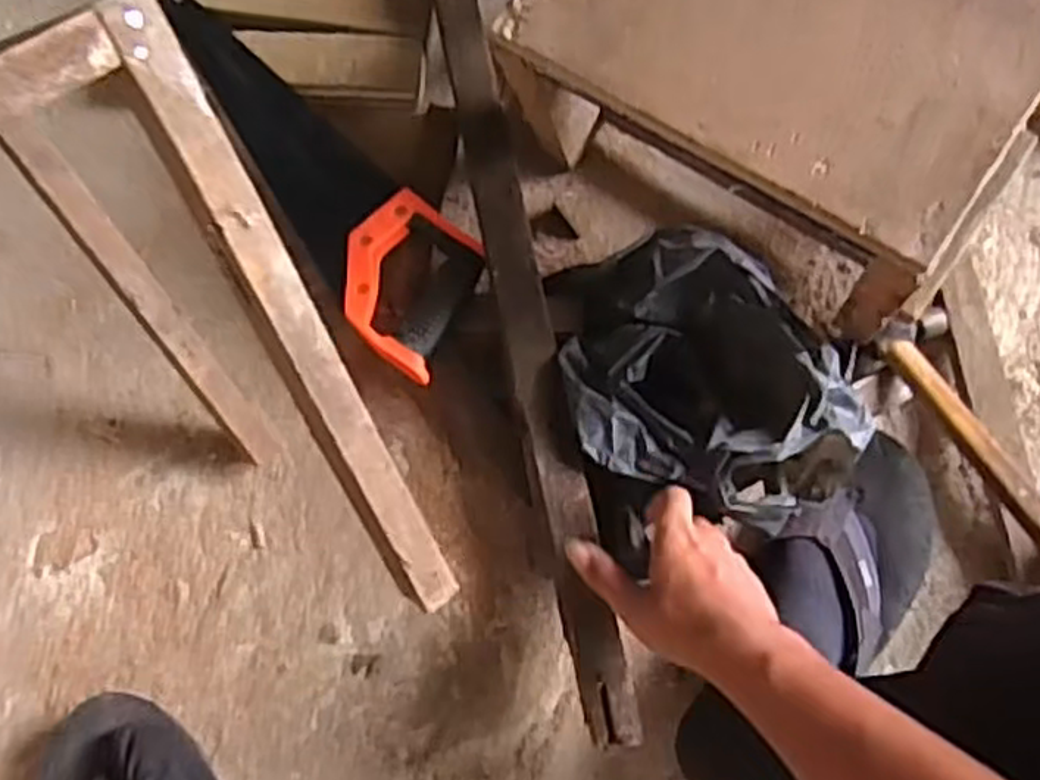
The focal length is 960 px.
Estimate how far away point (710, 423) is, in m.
0.654
